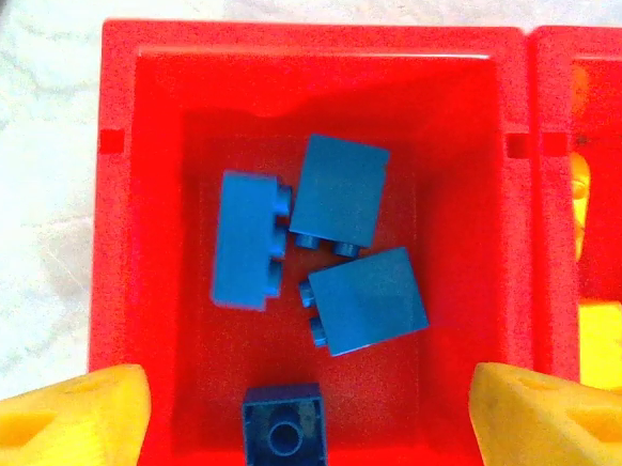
### Give me the depth of pixel (105, 127). I need it in millimeters.
112 mm.

### Please compare pixel (205, 277) and pixel (153, 62) and say which is nearer to the camera.
Pixel (153, 62).

### Camera distance of pixel (281, 41)? I need it in millimeters.
117 mm.

### I'm checking: pixel (211, 24) further than 84 mm from the camera? Return a boolean.
True

### Which would the camera see as farther away: pixel (488, 348) or pixel (326, 13)?
Pixel (326, 13).

### Give the 3D distance separating pixel (326, 13) and pixel (488, 348). I need it in millimeters.
163 mm.

